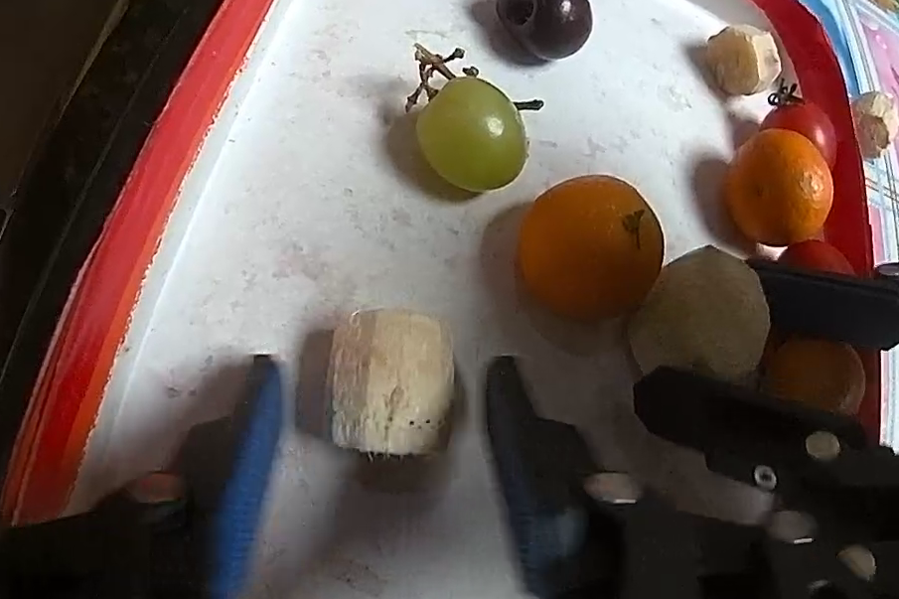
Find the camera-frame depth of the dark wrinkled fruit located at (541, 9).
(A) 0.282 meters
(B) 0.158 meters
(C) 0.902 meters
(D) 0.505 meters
(B) 0.158 meters
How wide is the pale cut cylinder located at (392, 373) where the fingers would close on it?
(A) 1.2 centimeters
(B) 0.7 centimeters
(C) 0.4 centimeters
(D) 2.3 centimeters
(D) 2.3 centimeters
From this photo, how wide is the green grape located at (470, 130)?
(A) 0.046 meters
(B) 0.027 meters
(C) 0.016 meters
(B) 0.027 meters
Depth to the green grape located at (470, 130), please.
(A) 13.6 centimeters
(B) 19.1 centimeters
(A) 13.6 centimeters
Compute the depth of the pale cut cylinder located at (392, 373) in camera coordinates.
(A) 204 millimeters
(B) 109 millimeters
(B) 109 millimeters
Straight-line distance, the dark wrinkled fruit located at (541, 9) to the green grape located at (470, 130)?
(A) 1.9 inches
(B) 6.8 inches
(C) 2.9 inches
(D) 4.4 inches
(A) 1.9 inches
